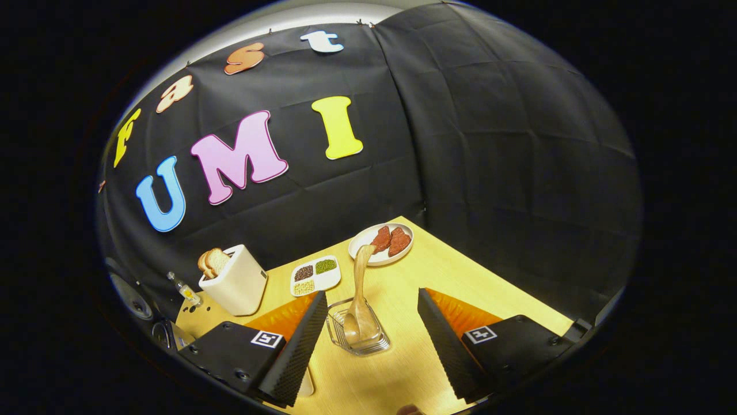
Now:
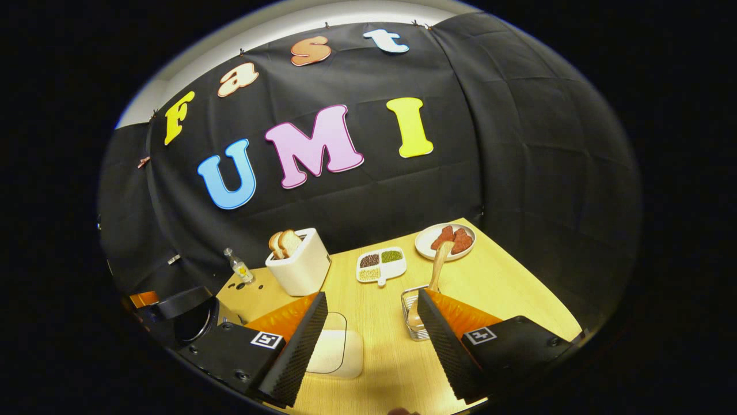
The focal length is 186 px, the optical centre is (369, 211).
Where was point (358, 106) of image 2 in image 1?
[282, 111]
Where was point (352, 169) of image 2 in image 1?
[276, 178]
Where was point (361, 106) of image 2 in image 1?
[286, 110]
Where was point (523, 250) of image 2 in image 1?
[475, 241]
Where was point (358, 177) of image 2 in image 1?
[285, 185]
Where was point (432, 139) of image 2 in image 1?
[361, 138]
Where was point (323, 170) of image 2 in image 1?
[247, 181]
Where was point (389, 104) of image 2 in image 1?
[314, 104]
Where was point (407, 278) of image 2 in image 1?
[342, 288]
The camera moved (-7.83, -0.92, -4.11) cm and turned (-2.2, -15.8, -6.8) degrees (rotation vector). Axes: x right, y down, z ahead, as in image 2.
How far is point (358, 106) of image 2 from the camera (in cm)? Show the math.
Match in image 1: (282, 111)
Lens distortion: too large to triangulate
Depth: about 66.4 cm
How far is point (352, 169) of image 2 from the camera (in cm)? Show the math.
Match in image 1: (276, 178)
Lens distortion: too large to triangulate
Depth: about 73.8 cm
